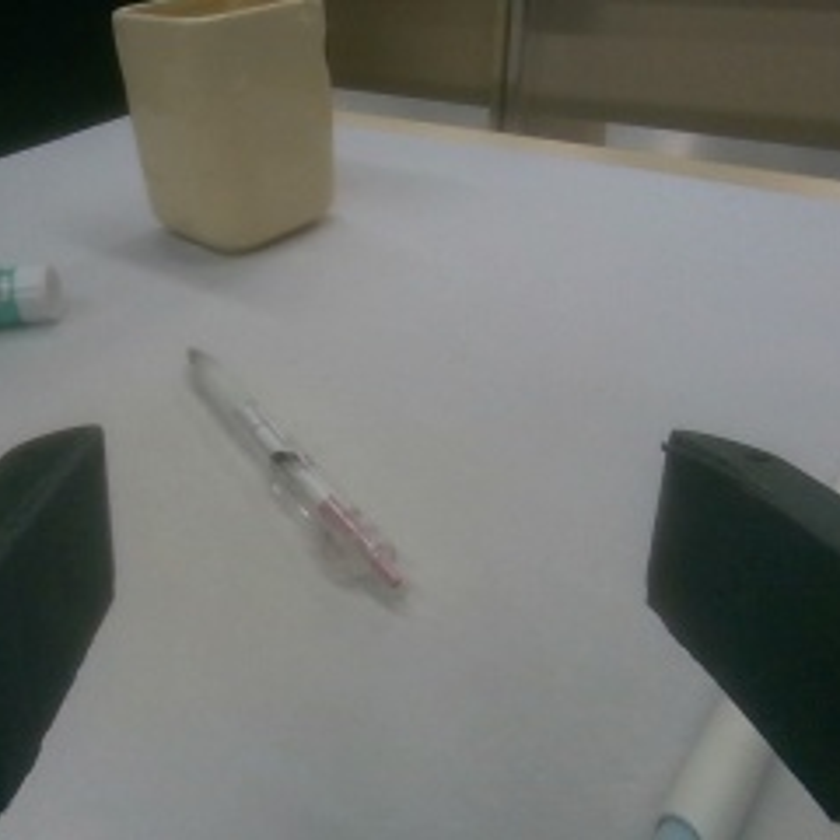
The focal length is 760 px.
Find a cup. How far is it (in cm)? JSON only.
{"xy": [222, 57], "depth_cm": 33.6}
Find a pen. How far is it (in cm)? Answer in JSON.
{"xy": [299, 481], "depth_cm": 24.2}
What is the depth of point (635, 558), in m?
0.207
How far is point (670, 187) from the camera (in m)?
0.423
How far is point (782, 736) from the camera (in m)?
0.077
